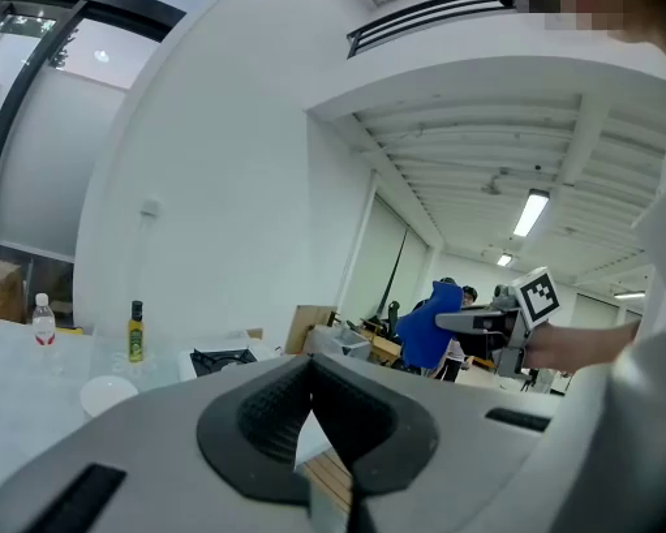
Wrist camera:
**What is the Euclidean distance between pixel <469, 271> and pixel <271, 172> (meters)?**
5.455 meters

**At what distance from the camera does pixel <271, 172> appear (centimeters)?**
132.7 centimeters

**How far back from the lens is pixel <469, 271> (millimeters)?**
4803 millimeters

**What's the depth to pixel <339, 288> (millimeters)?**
2309 millimeters

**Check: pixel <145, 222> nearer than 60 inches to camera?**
Yes

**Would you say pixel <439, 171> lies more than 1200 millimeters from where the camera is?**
Yes

